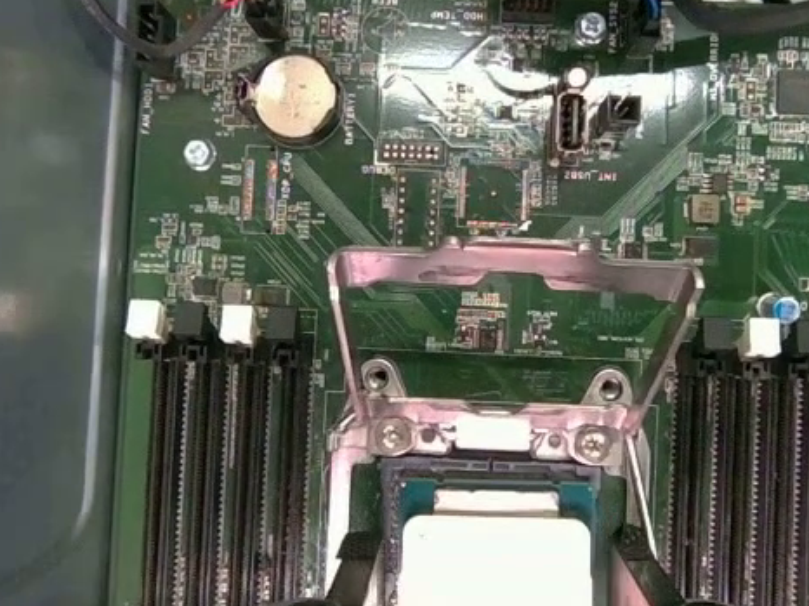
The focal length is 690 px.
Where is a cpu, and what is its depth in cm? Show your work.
Position in the image: (495, 584)
Opposite edges: (398, 584), (592, 584)
Size in pixels = 592 − 398 = 194 px
Real size ≈ 4.3 cm
Distance = focal length × real size ÷ size in pixels = 690 × 4.3 ÷ 194 = 15.3 cm
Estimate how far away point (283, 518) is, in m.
0.163
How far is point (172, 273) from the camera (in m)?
0.167
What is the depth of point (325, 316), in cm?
16.7
